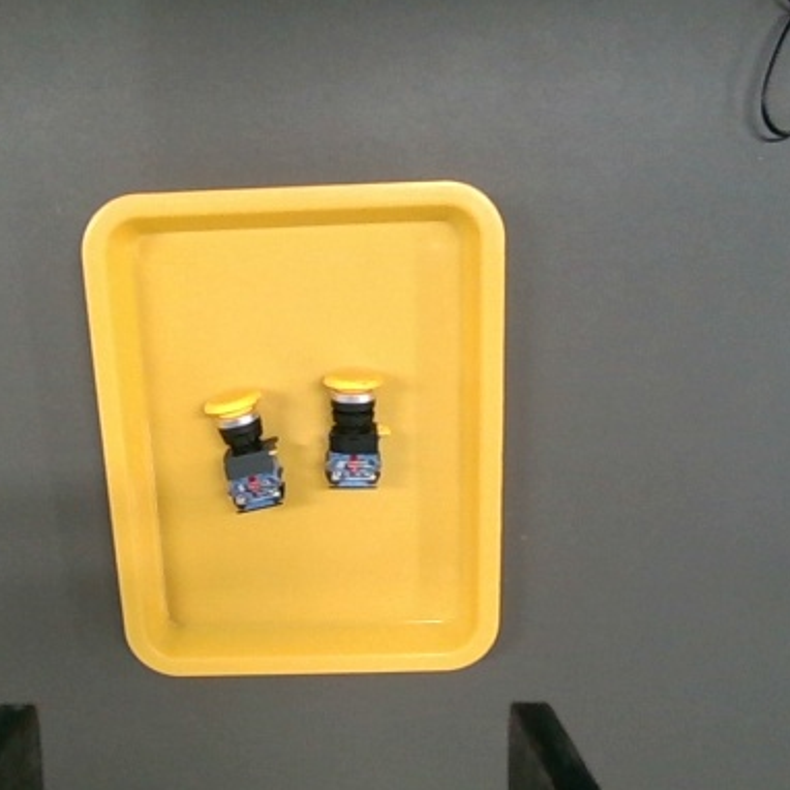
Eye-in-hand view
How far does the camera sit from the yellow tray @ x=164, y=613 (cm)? approx. 59.1cm
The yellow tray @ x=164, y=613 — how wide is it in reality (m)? approx. 0.265m
